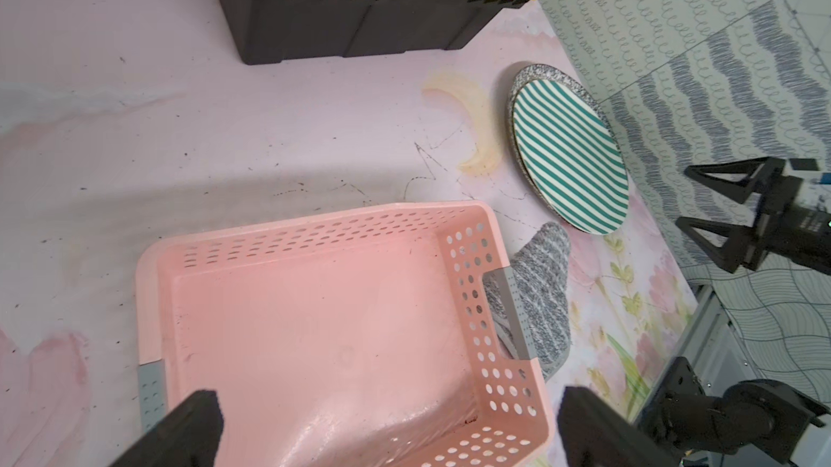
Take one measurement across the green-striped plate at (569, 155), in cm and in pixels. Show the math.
True size ~ 25.6 cm
Edges: (523, 86), (617, 227)
Size in pixels = sqrt((617 - 523)**2 + (227 - 86)**2) = 169 px
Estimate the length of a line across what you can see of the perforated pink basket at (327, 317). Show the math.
True size ~ 29.1 cm
Edges: (141, 408), (531, 349)
Size in pixels = sqrt((531 - 141)**2 + (408 - 349)**2) = 394 px
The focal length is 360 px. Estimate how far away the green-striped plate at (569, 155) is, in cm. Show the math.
Distance = focal length * true size / size in pixels = 360 * 25.6 / 169 = 54.5 cm
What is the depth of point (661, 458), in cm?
7.1
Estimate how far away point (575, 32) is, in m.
0.744
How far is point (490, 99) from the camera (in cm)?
52.4
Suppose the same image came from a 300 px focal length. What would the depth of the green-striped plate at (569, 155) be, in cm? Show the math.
Distance = focal length * true size / size in pixels = 300 * 25.6 / 169 = 45.4 cm
